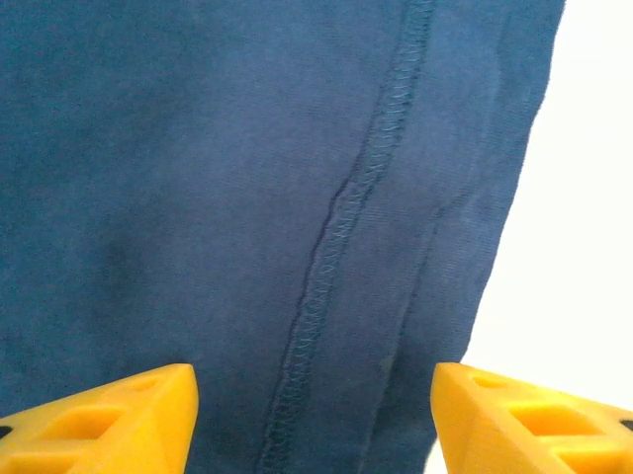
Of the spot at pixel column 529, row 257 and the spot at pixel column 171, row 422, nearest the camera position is the spot at pixel column 171, row 422.
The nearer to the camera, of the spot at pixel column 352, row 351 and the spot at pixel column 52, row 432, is the spot at pixel column 52, row 432.
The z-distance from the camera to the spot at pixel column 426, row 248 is 101 mm.
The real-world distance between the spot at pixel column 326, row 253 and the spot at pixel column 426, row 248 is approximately 26 mm.
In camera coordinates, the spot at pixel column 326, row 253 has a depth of 97 mm.
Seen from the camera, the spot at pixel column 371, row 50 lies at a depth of 97 mm.
